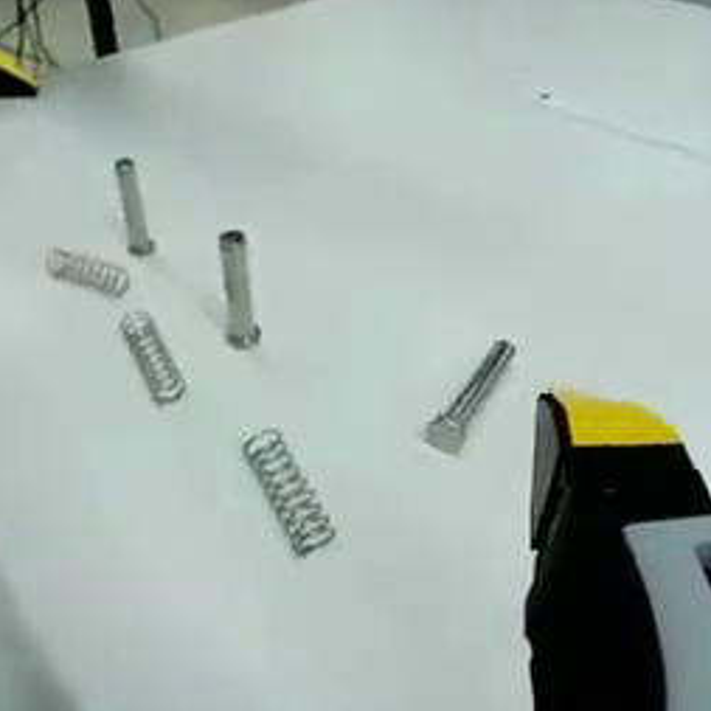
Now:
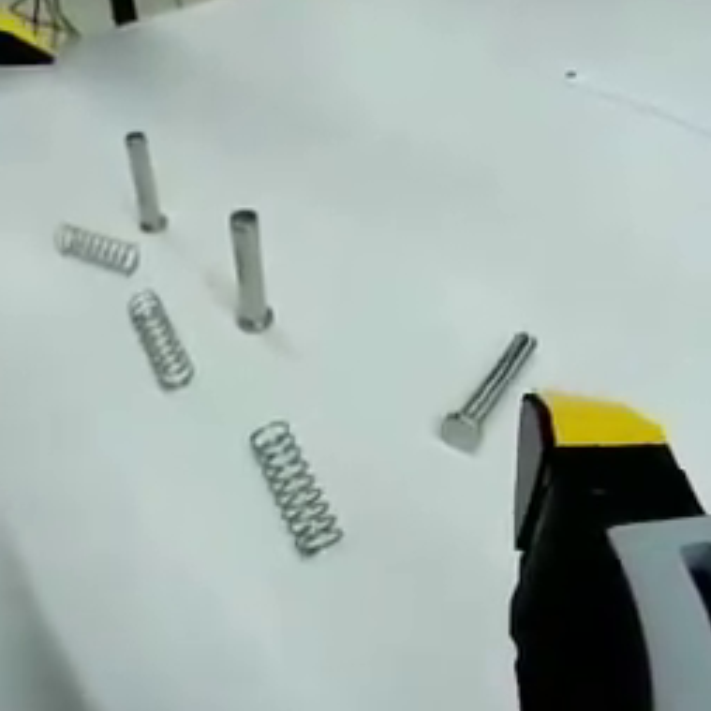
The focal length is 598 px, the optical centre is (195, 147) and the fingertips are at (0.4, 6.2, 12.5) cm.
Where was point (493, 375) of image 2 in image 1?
[473, 381]
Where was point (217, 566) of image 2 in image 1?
[214, 567]
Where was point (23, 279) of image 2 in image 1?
[14, 304]
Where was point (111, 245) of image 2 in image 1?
[101, 268]
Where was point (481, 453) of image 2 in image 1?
[466, 456]
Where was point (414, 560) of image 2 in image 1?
[404, 557]
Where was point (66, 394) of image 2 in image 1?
[59, 412]
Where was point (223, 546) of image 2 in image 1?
[219, 549]
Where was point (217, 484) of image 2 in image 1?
[209, 492]
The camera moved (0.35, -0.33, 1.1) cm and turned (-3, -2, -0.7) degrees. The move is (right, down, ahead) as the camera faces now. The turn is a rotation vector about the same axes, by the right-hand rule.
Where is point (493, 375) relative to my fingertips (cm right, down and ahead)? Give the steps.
Match in image 1: (473, 381)
Lens distortion: significant, but it mostly cancels in the depth
With the camera's turn undone = (473, 381) rotated by (3, 2, 0.7) degrees = (490, 353)
Parallax in y = 353 - 375 = -22 px
Pixels from centre = 353 - 147 = 206 px
Depth = (focal length · move down - pixels from centre · move ahead) / parallax = (598 · (-0.33) - 206 · 1.1) / (-22) = (-197.34 - 226.6) / (-22) = -423.94 / (-22) = 19.3 cm
Right of the camera ≈ 11.2 cm
Down from the camera ≈ 8.6 cm
From the fingertips = (right, down, depth) - fingertips = (11.2, 8.6, 19.3) - (0.4, 6.2, 12.5) = (10.8, 2.4, 6.8) cm
Between the fingers? no
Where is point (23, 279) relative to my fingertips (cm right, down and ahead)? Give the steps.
Match in image 1: (14, 304)
Lens distortion: too large to triangulate
Estimated depth ≈ 31.0 cm
Right of the camera ≈ -9.4 cm
Down from the camera ≈ 7.2 cm
From the fingertips = (right, down, depth) - fingertips = (-9.4, 7.2, 31.0) - (0.4, 6.2, 12.5) = (-9.8, 1.0, 18.5) cm
Between the fingers? no
